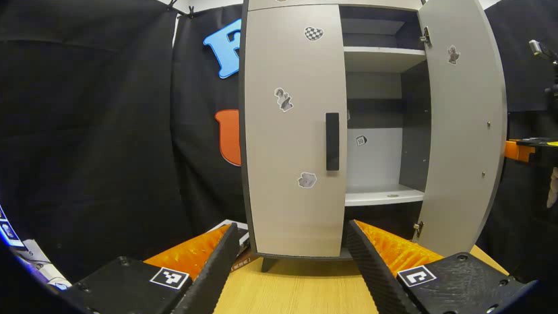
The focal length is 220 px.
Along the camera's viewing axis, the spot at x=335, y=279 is 24.3 inches out.
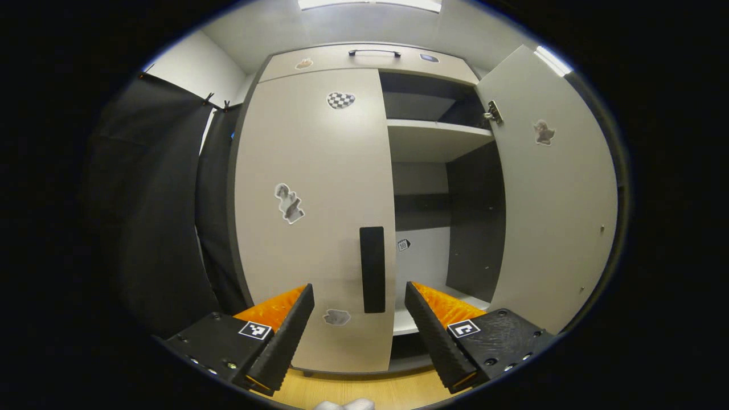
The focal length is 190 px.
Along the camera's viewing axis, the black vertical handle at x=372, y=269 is 8.9 inches out.
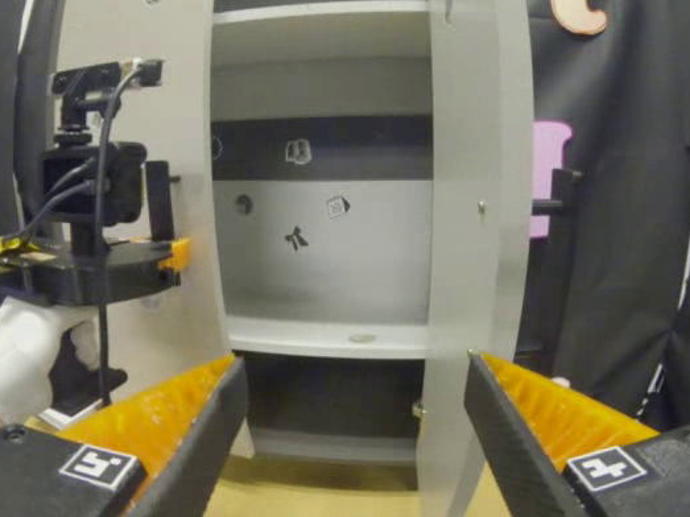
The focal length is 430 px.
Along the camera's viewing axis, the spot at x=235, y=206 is 26.1 inches out.
